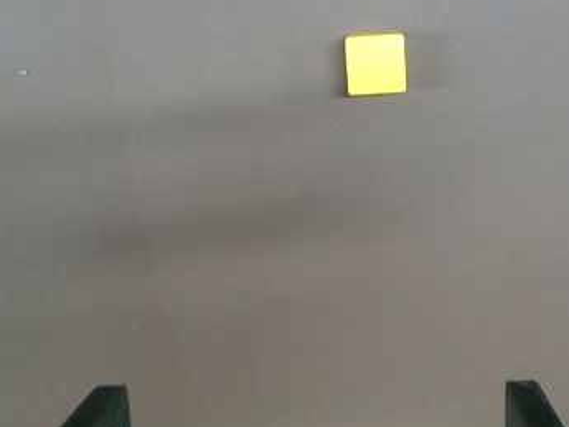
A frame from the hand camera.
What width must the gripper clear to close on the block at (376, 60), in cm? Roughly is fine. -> 5
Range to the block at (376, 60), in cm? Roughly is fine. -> 56
